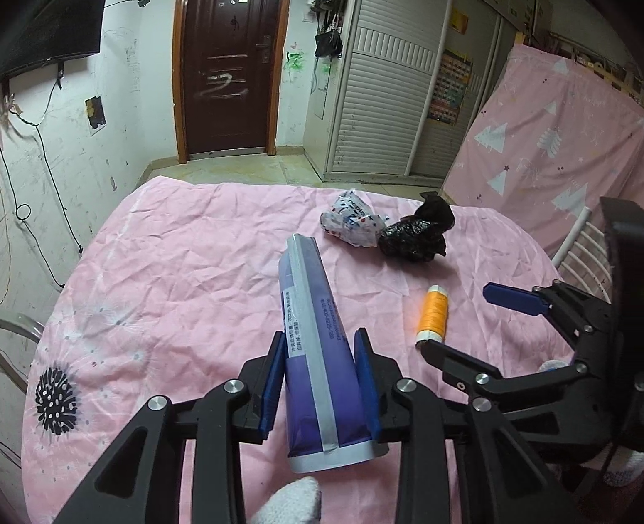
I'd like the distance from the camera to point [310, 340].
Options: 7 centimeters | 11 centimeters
11 centimeters
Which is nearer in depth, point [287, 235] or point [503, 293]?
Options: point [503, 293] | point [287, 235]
point [503, 293]
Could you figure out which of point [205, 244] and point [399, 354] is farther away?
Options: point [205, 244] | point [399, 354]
point [205, 244]
